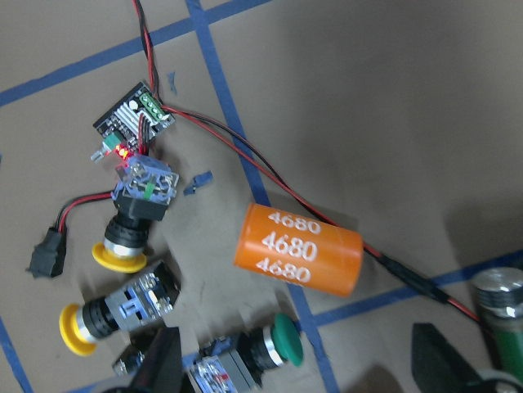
- If the image were mirrored left-to-right, which side would the black connector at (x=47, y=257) be on relative to the orange cylinder at (x=300, y=250), right or left?
- right
- Would the black connector get closer to the centre if the camera's view shifted right?
- no
